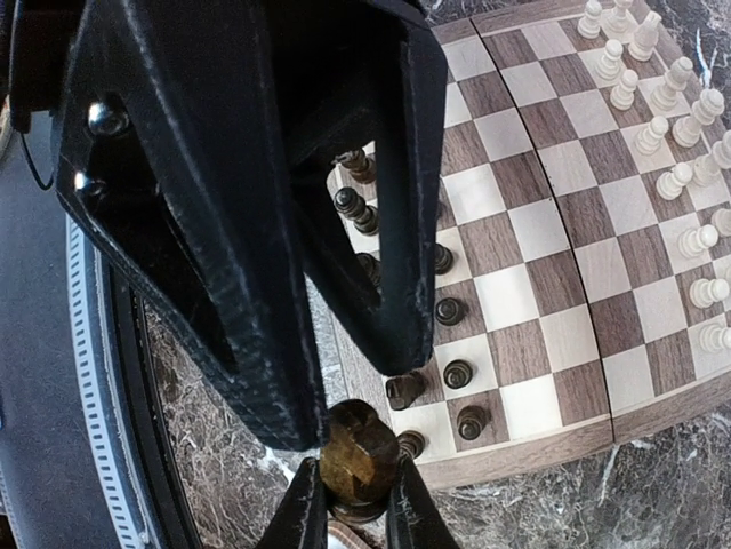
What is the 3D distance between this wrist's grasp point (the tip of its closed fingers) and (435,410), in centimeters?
12.0

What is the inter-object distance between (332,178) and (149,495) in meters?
0.320

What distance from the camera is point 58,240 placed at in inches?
14.80

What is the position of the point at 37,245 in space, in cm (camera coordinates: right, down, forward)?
(-41.7, -4.0, 39.7)

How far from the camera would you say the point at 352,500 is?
72 millimetres

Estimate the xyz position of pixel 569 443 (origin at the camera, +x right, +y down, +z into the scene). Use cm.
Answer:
(11.5, 9.0, 17.6)

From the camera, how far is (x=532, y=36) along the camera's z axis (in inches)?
8.32

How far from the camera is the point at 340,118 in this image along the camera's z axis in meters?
0.088

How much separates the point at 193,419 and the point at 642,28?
0.422m

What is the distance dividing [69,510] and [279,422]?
0.492 m

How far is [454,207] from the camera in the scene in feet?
0.705

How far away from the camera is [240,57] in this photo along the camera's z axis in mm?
43

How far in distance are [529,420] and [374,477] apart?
152 mm

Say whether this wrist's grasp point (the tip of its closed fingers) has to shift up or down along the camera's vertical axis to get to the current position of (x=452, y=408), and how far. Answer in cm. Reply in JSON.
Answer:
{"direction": "down", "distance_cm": 2.0}

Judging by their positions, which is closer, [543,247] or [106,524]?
[543,247]

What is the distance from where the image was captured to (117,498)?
0.298m

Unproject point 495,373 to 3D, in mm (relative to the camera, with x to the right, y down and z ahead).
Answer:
(75, 52, 196)

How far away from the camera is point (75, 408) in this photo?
33.0 centimetres

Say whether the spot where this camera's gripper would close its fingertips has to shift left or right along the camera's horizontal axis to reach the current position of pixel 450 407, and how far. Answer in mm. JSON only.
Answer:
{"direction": "right", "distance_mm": 52}

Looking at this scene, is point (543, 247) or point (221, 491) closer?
point (543, 247)

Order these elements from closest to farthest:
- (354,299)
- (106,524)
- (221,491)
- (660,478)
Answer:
(354,299)
(660,478)
(221,491)
(106,524)

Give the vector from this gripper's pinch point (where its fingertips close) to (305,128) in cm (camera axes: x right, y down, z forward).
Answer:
(-1.3, -9.0, 0.2)

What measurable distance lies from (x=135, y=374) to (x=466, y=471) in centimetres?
28.5

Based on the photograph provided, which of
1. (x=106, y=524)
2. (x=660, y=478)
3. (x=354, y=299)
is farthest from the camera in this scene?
(x=106, y=524)

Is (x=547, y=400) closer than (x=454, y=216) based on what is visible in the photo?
Yes

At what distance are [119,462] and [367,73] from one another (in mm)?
389

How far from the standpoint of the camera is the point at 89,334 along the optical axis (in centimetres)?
33.3
